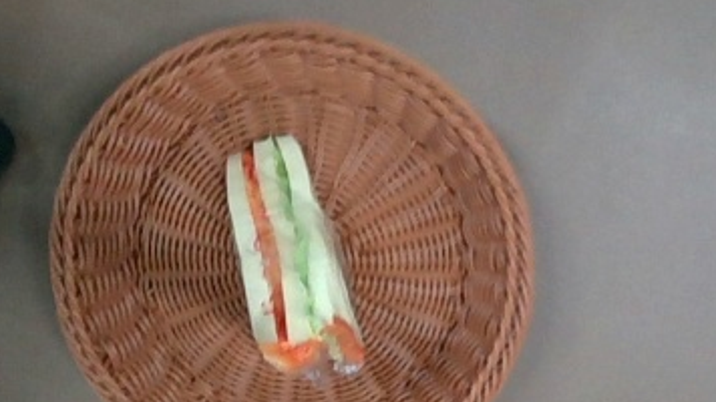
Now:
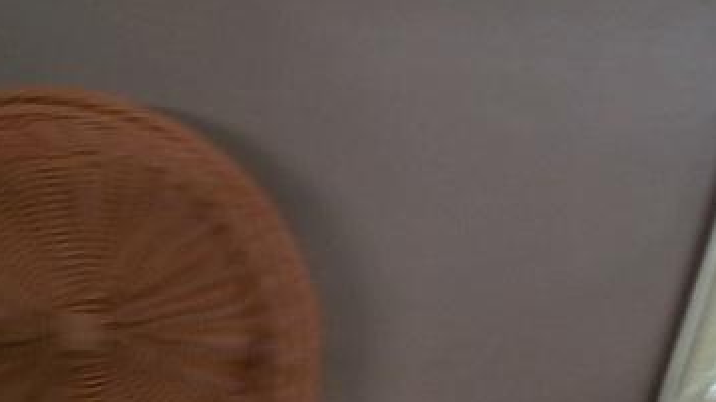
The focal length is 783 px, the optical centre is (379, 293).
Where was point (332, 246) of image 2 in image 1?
[543, 266]
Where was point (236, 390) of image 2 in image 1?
[417, 366]
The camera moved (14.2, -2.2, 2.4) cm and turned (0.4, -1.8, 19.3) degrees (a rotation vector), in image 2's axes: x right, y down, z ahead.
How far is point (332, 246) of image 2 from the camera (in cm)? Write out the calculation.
Match in image 1: (543, 266)
Lens distortion: small
Without the rotation = (543, 266) rotated by (-0.4, 1.8, -19.3) degrees = (551, 214)
Parallax in x = 551 − 332 = 219 px
Pixels from centre = 551 − 379 = 172 px
Depth = (focal length × move right − pixels from centre × move ahead) ÷ parallax = (783 × 14.2 − 172 × 2.4) ÷ 219 = (11118.6 − 412.8) ÷ 219 = 10705.8 ÷ 219 = 48.9 cm
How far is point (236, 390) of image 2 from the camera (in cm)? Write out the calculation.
Match in image 1: (417, 366)
Lens distortion: small
Without the rotation = (417, 366) rotated by (-0.4, 1.8, -19.3) degrees = (464, 351)
Parallax in x = 464 − 236 = 228 px
Pixels from centre = 464 − 379 = 85 px
Depth = (focal length × move right − pixels from centre × move ahead) ÷ parallax = (783 × 14.2 − 85 × 2.4) ÷ 228 = (11118.6 − 204) ÷ 228 = 10914.6 ÷ 228 = 47.9 cm
